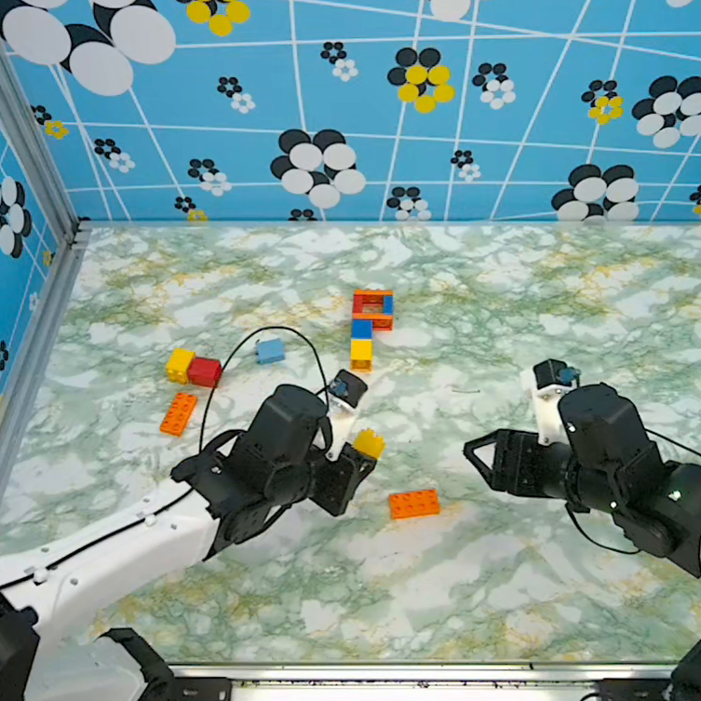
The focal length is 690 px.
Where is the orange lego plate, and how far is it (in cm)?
(374, 305), 109.8 cm
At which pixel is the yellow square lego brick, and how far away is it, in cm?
(177, 367), 101.5 cm
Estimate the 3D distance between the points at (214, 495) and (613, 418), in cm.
35.7
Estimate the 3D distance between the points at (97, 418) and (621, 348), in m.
0.793
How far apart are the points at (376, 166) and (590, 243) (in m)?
0.398
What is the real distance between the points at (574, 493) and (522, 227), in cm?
62.9
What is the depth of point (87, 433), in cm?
97.0
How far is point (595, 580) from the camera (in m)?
0.842
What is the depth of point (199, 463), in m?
0.627
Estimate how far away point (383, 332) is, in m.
1.076
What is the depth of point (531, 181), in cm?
119.4
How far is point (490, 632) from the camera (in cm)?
80.6
